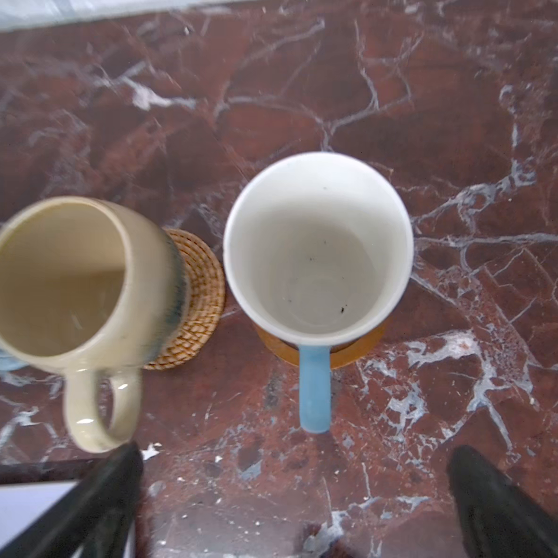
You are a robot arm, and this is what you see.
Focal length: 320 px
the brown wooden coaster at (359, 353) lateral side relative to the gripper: right
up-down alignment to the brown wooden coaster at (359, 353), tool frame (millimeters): down: 60
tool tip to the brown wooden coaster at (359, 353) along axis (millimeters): 117
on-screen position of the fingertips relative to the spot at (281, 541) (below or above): above
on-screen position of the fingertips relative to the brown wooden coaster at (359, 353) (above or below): below
